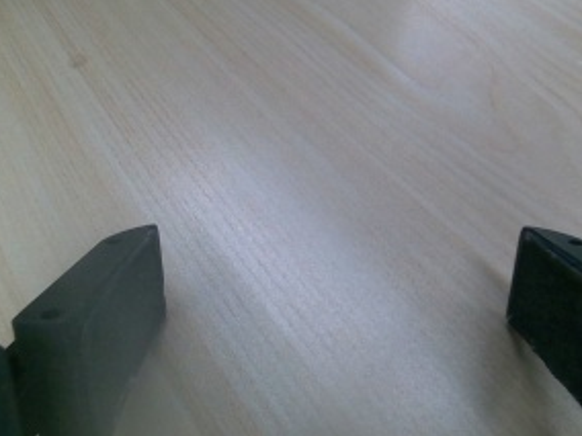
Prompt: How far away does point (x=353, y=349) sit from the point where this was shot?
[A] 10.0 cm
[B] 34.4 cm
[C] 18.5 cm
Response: A

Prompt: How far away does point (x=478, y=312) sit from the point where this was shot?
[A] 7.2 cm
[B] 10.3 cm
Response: B

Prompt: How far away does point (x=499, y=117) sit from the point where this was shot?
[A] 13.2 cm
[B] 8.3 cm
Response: A

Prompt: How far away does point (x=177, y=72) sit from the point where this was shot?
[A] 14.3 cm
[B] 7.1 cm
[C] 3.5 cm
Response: A

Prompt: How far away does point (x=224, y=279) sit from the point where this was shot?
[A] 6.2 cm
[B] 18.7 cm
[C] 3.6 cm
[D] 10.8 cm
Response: D

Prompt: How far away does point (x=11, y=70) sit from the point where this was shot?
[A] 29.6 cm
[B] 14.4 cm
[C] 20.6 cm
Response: B

